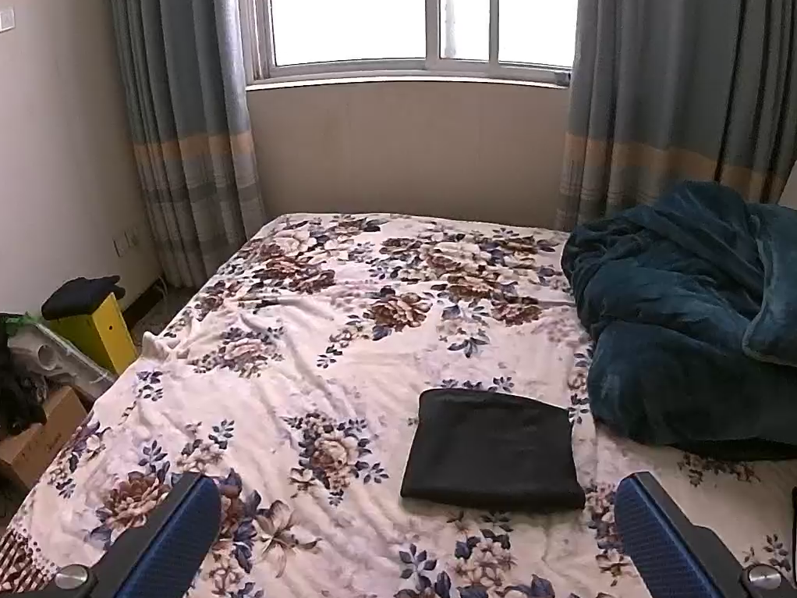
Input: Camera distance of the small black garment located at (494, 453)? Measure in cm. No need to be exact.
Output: About 85 cm.
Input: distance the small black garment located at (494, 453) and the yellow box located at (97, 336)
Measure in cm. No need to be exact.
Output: About 154 cm.
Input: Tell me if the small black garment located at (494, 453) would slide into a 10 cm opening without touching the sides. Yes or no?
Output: No.
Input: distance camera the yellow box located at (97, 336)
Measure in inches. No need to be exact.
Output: About 60 in.
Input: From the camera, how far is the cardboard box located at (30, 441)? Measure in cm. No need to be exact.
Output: About 115 cm.
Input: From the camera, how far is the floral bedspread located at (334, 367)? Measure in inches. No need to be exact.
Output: About 42 in.
